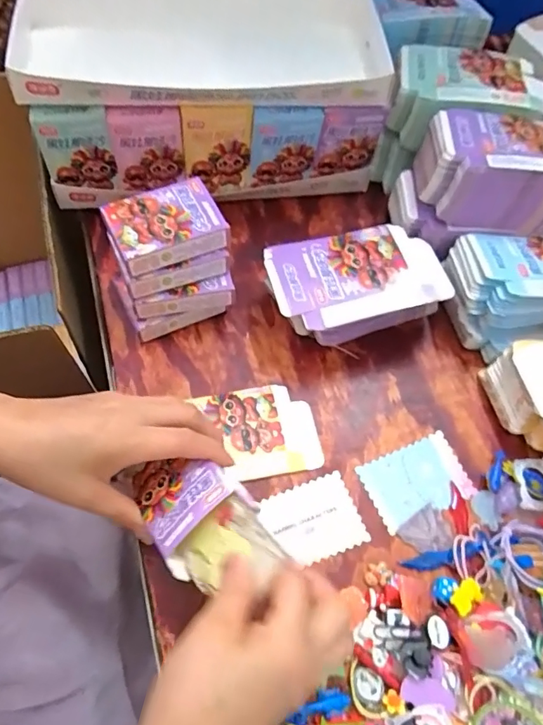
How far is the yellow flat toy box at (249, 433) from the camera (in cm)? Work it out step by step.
Opposite edges: (188, 400), (324, 463)
Actual size ≈ 13.2 cm
Size in pixels = √((324 - 188)² + (463 - 400)²) = 150 px
Focal length ≈ 480 px
Distance from the camera = focal length · actual size / size in pixels = 480 · 13.2 / 150 = 42.2 cm
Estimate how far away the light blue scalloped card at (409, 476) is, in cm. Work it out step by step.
Opposite edges: (372, 502), (458, 460)
Actual size ≈ 8.3 cm
Size in pixels = √((458 - 372)² + (502 - 460)²) = 96 px
Distance from the camera = focal length · actual size / size in pixels = 480 · 8.3 / 96 = 41.5 cm
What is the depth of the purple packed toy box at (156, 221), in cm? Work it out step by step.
Opposite edges: (110, 242), (218, 207)
Actual size ≈ 9.6 cm
Size in pixels = √((218 - 110)² + (242 - 207)²) = 114 px
Distance from the camera = focal length · actual size / size in pixels = 480 · 9.6 / 114 = 40.4 cm
